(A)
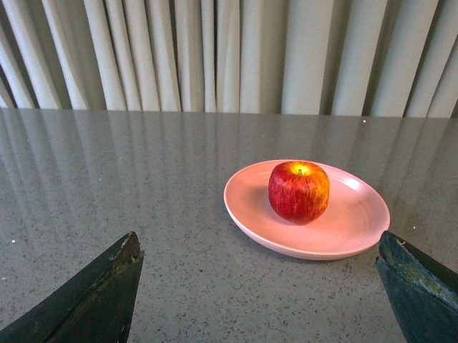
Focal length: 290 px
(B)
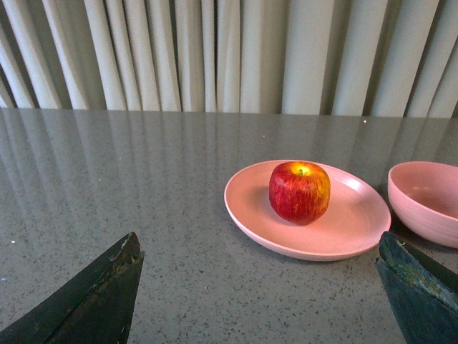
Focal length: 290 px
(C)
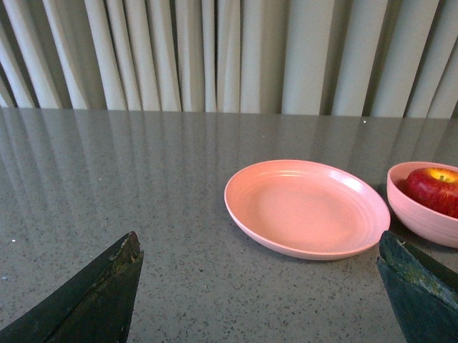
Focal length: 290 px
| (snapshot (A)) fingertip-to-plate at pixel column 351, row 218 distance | 0.29 m |
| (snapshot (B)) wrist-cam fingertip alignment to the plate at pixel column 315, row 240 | 0.09 m right / 0.15 m down |
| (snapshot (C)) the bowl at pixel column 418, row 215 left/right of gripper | right |
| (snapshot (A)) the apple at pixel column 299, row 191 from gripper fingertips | 0.21 m |
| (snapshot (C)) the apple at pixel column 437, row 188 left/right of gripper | right |
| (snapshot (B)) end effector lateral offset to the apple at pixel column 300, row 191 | 0.07 m right |
